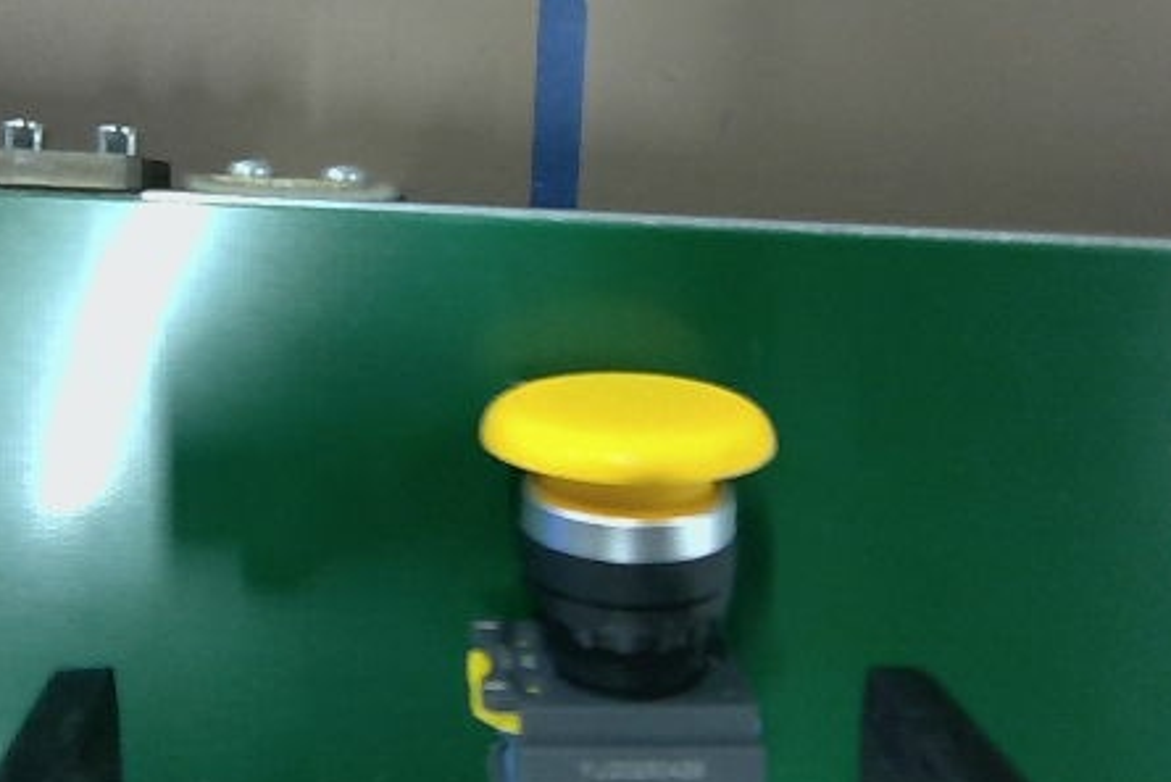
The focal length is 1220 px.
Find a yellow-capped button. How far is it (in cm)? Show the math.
Position in the image: (630, 446)
Edges: (485, 444), (774, 444)
Size in the image = 774 - 485 = 289 px
True size ≈ 4.3 cm
Depth = focal length × true size / size in the image = 1220 × 4.3 / 289 = 18.2 cm
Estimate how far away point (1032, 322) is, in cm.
18.8
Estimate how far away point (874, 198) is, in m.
0.26
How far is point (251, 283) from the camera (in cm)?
18.8
